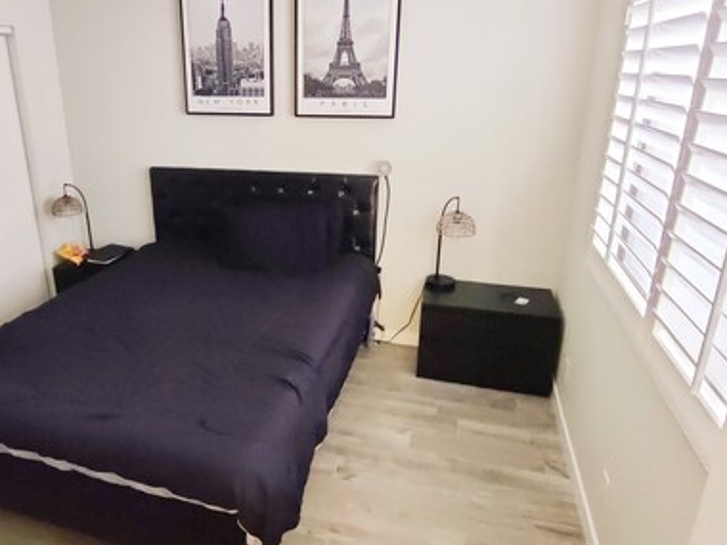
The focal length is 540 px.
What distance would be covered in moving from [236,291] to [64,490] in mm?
1263

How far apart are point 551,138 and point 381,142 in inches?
35.3

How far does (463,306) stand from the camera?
298 cm

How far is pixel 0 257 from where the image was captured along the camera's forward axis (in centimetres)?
308

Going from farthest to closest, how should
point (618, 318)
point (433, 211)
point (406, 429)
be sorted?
point (433, 211) > point (406, 429) > point (618, 318)

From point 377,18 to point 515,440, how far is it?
89.7 inches

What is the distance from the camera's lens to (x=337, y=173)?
10.7 ft

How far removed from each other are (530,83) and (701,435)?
212cm

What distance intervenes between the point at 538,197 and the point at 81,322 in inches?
97.6

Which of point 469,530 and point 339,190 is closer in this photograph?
point 469,530

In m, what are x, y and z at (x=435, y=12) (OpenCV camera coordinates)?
(0.36, -1.39, 2.91)

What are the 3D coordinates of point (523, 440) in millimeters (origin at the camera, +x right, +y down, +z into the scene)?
(720, 786, 2732)

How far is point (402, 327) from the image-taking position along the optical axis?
351cm

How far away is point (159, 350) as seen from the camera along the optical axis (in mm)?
2168

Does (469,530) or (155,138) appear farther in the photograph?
(155,138)

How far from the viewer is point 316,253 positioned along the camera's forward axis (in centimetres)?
307

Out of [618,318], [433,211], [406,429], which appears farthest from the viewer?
[433,211]

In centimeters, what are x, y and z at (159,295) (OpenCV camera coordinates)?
(-108, 12, 268)

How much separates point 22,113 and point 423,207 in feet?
8.54

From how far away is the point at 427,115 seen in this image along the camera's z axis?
3088mm

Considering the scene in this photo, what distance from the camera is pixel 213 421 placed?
5.81ft

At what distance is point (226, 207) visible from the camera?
3264mm

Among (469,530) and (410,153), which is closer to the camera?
(469,530)
